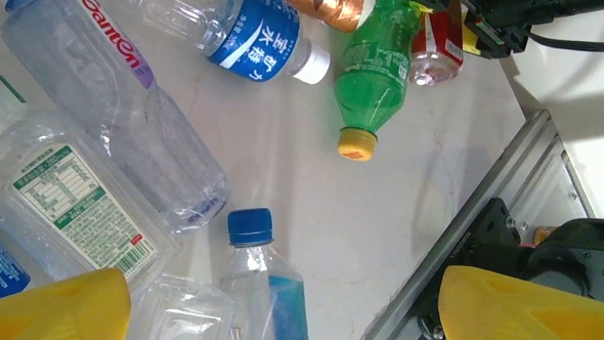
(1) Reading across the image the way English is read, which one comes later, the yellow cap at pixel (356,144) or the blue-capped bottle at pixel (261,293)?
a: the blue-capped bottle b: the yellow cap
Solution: b
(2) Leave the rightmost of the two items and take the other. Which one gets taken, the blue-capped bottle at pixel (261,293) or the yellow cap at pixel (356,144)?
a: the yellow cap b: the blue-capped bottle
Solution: b
